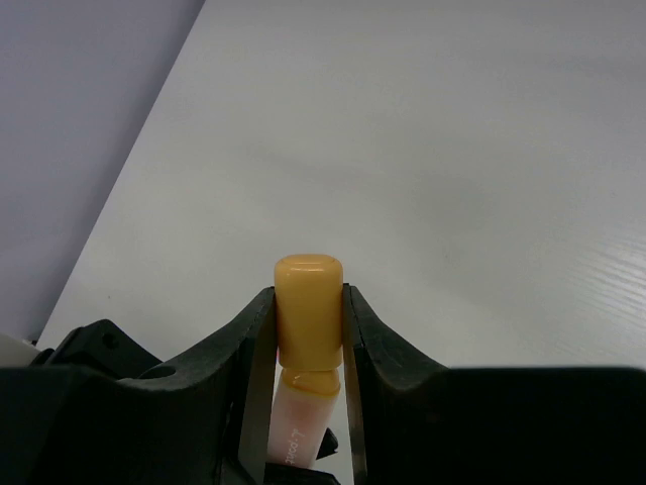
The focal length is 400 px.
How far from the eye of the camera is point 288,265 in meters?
0.133

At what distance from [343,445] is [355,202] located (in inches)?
7.92

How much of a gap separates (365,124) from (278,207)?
0.117 meters

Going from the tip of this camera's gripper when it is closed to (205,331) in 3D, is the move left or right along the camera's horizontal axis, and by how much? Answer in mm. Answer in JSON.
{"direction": "left", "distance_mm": 117}

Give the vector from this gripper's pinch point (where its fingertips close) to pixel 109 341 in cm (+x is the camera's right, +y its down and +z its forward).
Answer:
(-9.2, 2.4, 2.9)

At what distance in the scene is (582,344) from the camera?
252 mm

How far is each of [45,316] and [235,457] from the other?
622 mm

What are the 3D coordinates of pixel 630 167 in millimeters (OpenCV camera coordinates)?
(205, -52, 264)

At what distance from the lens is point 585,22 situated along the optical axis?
0.995 ft

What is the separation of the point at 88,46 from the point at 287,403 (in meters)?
0.531

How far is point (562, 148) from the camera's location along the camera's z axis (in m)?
0.288

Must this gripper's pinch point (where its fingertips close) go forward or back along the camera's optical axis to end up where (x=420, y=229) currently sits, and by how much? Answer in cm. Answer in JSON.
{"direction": "forward", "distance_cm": 17.5}

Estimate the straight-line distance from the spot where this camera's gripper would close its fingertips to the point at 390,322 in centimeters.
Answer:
18.2

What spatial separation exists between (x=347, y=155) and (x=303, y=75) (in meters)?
0.124

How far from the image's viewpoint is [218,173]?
458 mm

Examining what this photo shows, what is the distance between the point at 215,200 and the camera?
1.474 ft

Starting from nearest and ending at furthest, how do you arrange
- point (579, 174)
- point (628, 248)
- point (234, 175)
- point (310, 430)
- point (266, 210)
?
point (310, 430) → point (628, 248) → point (579, 174) → point (266, 210) → point (234, 175)

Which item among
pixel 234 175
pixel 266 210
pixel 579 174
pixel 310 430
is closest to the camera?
pixel 310 430

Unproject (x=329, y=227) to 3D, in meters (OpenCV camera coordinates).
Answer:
(0.004, -0.016, 0.367)

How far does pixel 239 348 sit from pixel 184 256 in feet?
1.269

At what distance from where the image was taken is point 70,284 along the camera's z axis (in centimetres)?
54.8

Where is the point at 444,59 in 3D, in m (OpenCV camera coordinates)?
(0.107, -0.167, 0.355)

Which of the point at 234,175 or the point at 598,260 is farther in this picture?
the point at 234,175

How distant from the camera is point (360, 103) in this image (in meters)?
0.387

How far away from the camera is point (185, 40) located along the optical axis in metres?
0.571

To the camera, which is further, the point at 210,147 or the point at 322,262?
the point at 210,147

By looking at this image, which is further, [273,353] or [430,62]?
[430,62]
